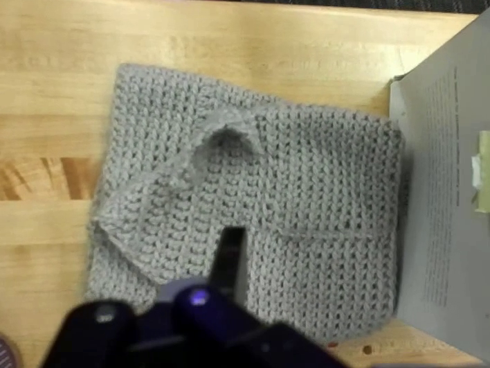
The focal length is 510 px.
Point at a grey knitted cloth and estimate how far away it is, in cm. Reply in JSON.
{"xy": [266, 184], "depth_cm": 30.7}
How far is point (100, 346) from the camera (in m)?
0.10
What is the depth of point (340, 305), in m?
0.31
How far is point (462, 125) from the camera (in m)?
0.25
